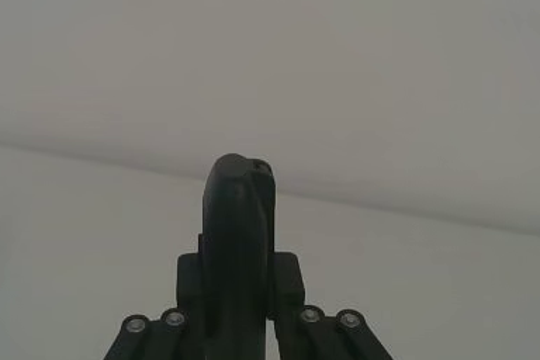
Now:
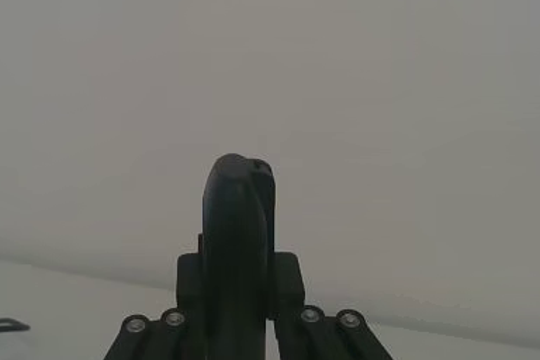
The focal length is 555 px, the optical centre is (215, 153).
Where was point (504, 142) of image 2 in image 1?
[487, 24]
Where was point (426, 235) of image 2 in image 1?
[401, 118]
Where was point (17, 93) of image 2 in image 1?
out of view
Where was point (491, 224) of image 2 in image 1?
[465, 108]
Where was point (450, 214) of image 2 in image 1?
[426, 97]
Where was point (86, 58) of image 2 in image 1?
out of view
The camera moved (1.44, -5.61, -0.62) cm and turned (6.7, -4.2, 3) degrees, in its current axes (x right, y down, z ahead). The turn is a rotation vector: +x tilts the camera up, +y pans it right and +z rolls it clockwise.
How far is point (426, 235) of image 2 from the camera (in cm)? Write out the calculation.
Match in image 1: (401, 118)
Lens distortion: small
Without the rotation = (401, 118) rotated by (-6.7, 4.2, -3) degrees = (447, 172)
Disparity in y = 172 - 235 = -63 px
Pixels from centre = 172 - 153 = 19 px
Depth = (focal length * move down - pixels from centre * move ahead) / disparity = (555 * (-5.61) - 19 * (-0.62)) / (-63) = (-3113.55 - (-11.78)) / (-63) = -3101.77 / (-63) = 49.2 cm
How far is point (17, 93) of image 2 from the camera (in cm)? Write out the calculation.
Match in image 1: out of view, so can't triangulate
Depth ~ 58.3 cm
